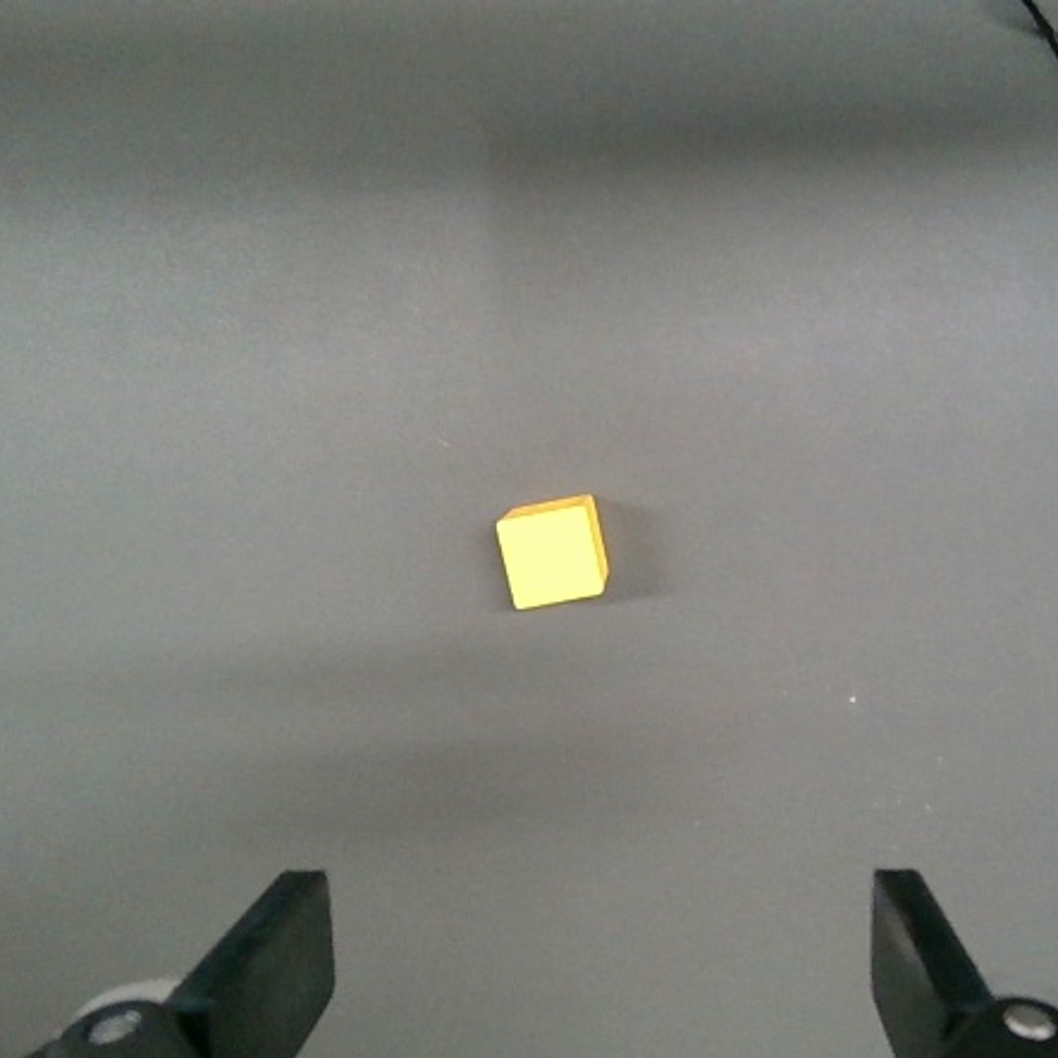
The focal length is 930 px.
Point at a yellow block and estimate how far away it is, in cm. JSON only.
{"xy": [550, 538], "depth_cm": 49.8}
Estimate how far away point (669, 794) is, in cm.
58.4
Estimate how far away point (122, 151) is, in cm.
51.3
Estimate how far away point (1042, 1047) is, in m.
0.099
